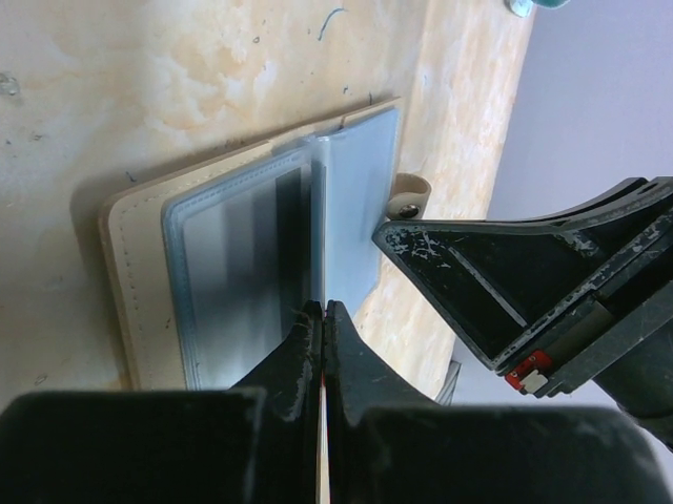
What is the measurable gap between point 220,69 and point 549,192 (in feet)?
1.77

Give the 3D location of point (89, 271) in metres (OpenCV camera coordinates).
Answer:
(-0.055, 0.004, 0.098)

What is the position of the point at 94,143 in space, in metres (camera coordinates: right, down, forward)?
(-0.050, -0.022, 0.091)

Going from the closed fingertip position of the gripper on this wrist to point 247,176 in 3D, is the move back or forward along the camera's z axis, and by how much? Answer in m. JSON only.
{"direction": "back", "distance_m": 0.021}

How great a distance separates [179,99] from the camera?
10.7 centimetres

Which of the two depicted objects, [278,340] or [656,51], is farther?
[656,51]

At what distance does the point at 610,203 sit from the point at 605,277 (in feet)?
0.15

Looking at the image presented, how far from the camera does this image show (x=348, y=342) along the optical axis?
10.3cm

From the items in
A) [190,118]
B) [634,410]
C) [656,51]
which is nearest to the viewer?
[190,118]

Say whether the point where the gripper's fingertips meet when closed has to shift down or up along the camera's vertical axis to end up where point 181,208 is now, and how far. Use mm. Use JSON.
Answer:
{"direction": "up", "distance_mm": 30}

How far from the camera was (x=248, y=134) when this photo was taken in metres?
0.13

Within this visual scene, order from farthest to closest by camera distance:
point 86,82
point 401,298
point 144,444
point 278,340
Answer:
point 401,298 → point 278,340 → point 86,82 → point 144,444

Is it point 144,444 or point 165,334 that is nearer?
point 144,444

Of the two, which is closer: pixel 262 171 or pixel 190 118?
pixel 190 118

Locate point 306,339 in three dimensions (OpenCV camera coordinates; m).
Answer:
(-0.007, 0.020, 0.105)

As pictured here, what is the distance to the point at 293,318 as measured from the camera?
175mm

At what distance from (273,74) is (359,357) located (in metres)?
0.09

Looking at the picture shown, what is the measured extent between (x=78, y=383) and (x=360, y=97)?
0.14 meters

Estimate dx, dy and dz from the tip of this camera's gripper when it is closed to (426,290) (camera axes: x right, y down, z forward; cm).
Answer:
(4.5, -0.2, 5.9)

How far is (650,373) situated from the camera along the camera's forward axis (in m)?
0.18

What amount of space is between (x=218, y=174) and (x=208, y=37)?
3.4 cm

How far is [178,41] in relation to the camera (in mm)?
103

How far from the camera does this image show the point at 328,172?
0.16m

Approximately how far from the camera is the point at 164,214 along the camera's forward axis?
10.5 centimetres

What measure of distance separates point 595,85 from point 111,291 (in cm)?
58.0

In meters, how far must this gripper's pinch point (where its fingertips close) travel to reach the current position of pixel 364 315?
0.12

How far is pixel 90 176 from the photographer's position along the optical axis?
0.304ft
